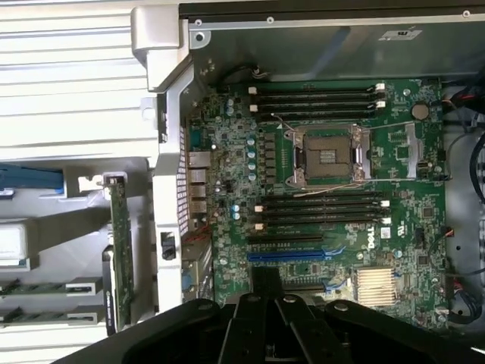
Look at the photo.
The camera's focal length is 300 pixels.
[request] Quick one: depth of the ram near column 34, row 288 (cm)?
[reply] 36.8 cm
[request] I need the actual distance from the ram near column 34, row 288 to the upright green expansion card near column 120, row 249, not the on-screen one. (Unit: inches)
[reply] 6.1 in
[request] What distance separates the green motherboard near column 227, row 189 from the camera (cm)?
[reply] 35.4 cm
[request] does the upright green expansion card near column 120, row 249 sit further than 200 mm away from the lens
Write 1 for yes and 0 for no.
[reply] 1
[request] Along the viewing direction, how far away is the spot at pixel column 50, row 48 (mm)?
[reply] 382 mm
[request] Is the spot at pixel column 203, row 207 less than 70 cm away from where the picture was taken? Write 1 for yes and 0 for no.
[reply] 1
